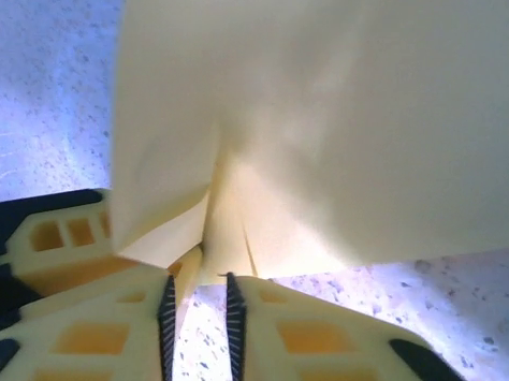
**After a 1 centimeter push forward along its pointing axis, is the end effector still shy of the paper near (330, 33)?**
Yes.

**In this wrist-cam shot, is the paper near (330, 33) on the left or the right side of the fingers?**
That's right.

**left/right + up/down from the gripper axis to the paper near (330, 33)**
Shift 2.9 cm to the right and 5.2 cm up.

